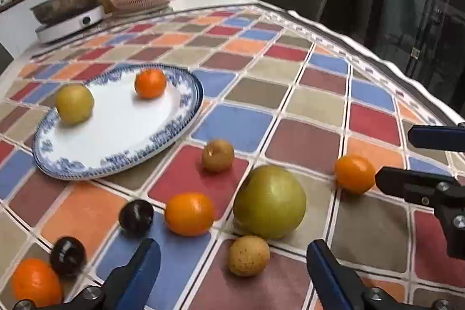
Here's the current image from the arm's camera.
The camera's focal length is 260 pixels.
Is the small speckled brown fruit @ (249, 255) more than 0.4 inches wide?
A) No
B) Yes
B
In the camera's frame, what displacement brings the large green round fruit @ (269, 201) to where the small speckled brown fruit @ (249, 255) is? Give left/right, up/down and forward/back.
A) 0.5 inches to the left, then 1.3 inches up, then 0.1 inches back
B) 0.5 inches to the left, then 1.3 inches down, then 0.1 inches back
B
